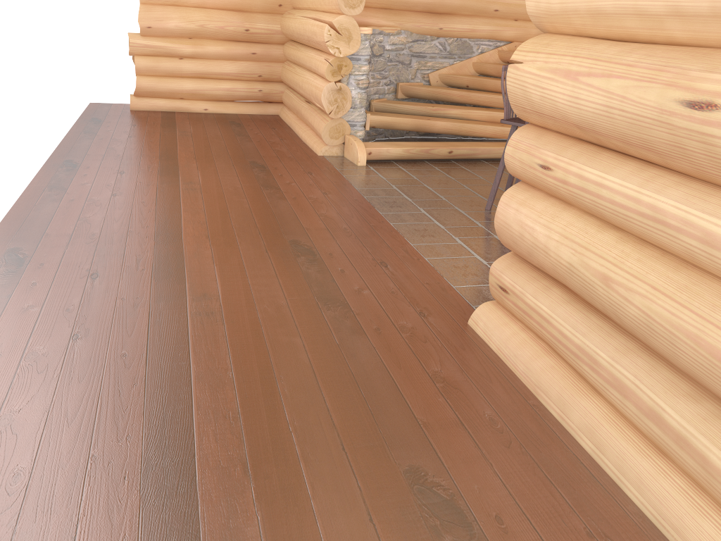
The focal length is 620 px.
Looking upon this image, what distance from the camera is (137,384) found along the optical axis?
9.46 feet

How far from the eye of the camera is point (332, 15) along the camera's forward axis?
7.29m

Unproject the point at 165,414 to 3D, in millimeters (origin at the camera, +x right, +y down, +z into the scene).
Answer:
(-840, 621, 2694)

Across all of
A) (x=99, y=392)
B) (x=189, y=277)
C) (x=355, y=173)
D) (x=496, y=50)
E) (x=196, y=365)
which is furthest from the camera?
(x=496, y=50)

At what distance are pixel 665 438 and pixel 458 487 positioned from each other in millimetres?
795

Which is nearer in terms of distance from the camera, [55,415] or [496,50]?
[55,415]

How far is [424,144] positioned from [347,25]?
1702 millimetres

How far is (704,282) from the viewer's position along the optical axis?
2.22m

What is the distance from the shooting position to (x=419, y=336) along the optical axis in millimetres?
3518

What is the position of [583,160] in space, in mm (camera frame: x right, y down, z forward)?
(997, -490, 2793)

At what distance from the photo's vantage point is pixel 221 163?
6.98 metres

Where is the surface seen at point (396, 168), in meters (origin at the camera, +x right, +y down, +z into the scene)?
(0.43, -1.20, 7.34)

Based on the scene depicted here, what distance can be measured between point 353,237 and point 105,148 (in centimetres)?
387

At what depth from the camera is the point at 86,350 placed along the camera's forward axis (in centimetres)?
313

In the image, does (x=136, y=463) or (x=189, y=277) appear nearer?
(x=136, y=463)

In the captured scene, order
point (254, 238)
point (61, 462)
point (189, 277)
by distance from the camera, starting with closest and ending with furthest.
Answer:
point (61, 462) < point (189, 277) < point (254, 238)

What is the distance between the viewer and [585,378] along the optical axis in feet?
9.33

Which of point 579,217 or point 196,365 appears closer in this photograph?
point 579,217

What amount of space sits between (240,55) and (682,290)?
8908 mm

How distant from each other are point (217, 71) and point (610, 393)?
8764 millimetres

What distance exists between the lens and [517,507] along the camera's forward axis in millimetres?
2325

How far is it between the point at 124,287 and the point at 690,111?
3156 millimetres

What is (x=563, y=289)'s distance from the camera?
311 cm
